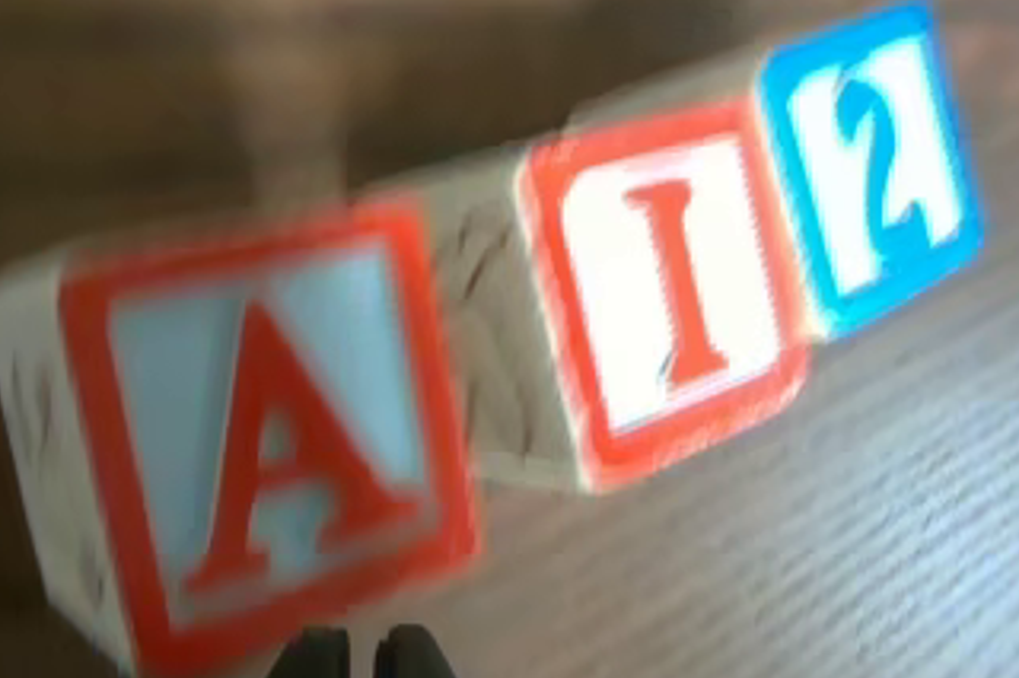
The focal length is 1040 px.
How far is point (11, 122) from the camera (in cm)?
9.7
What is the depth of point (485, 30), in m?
0.12
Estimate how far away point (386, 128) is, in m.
0.12
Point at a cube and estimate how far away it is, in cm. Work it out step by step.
Position in the image: (224, 377)
Opposite edges: (198, 235), (273, 642)
Size in pixels = √((273 - 198)² + (642 - 235)²) = 414 px
True size ≈ 3.0 cm
Distance from the camera = focal length · true size / size in pixels = 1040 · 3.0 / 414 = 7.5 cm
